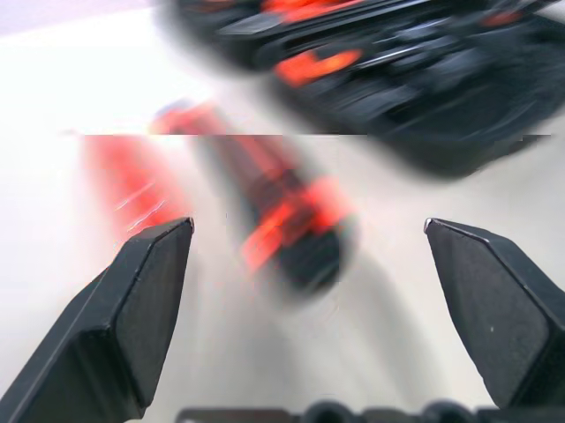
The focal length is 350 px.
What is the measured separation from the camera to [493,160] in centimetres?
17.8

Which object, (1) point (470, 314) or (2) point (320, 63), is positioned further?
(2) point (320, 63)

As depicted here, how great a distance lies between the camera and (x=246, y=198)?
14.4 cm

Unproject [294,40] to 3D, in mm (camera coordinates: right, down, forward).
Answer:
(7, -104, 212)

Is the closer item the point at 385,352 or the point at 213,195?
the point at 385,352

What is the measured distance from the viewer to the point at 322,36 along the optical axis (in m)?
0.22

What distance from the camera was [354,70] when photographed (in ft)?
0.65

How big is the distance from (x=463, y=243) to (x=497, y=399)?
1.31 inches

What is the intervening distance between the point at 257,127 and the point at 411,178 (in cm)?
8.0

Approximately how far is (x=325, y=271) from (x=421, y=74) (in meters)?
0.14

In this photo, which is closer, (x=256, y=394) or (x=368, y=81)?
(x=256, y=394)

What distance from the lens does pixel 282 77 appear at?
0.20m

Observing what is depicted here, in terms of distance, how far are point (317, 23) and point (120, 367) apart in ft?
0.74

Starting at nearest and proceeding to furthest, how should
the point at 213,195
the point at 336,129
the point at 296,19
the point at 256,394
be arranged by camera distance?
the point at 256,394
the point at 213,195
the point at 336,129
the point at 296,19

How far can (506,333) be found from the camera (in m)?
0.07

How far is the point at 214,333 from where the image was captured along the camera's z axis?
4.45 inches

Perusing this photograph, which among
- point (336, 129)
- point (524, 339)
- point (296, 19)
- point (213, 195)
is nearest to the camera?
point (524, 339)

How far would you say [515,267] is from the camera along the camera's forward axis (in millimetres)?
68

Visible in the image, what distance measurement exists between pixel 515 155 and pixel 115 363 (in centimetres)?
20.4

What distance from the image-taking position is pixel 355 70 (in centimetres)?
19.9

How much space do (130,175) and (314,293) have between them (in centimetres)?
9.1

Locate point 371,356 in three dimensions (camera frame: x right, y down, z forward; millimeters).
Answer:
(29, 47, 113)

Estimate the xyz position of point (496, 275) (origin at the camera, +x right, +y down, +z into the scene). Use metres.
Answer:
(0.044, 0.013, 0.071)
